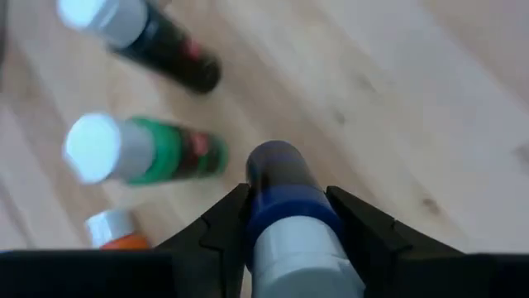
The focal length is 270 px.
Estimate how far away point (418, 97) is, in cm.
16.5
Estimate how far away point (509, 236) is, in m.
0.15
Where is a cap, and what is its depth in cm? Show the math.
Pixel: (109, 149)
Endpoints: (104, 113), (111, 177)
Span in pixels = sqrt((111 - 104)^2 + (177 - 113)^2) = 64 px
Real span ≈ 2.7 cm
Distance from the camera = focal length * real span / span in pixels = 270 * 2.7 / 64 = 11.4 cm
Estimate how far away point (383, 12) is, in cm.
17.3
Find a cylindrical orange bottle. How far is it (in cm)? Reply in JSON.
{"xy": [111, 227], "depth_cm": 19.1}
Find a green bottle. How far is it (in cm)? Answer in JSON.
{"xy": [140, 150], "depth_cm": 11.5}
